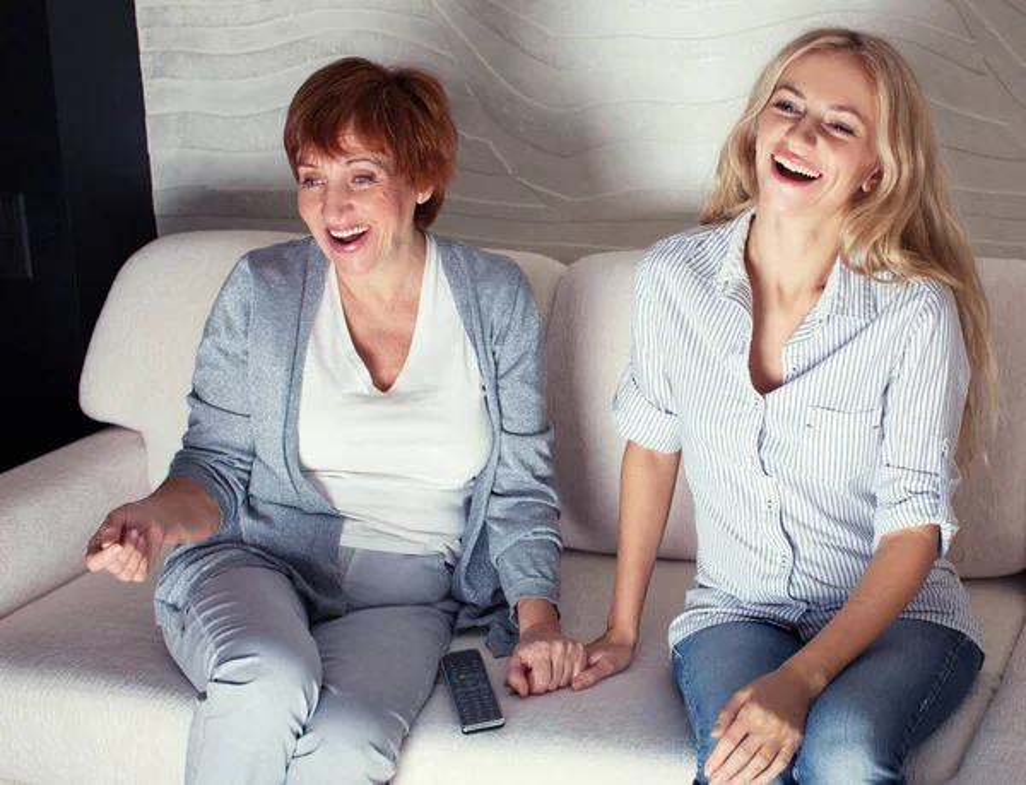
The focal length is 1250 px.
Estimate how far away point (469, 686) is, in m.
1.595
